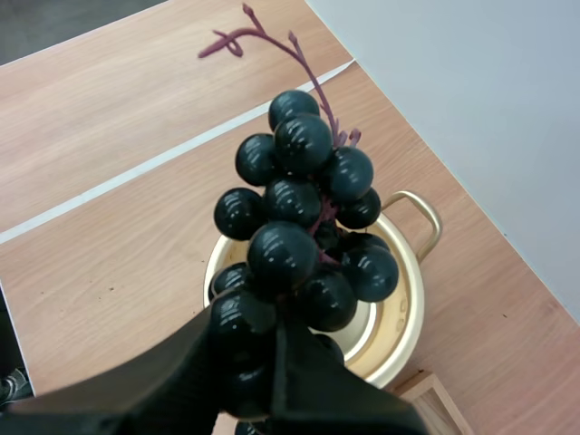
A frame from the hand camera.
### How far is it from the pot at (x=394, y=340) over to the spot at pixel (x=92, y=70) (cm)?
Between the pot at (x=394, y=340) and the spot at pixel (x=92, y=70), the distance is 45.4 centimetres.

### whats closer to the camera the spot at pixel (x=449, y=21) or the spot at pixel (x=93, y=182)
Between the spot at pixel (x=449, y=21) and the spot at pixel (x=93, y=182), the one more in the foreground is the spot at pixel (x=449, y=21).

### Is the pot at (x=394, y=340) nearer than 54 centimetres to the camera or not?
yes

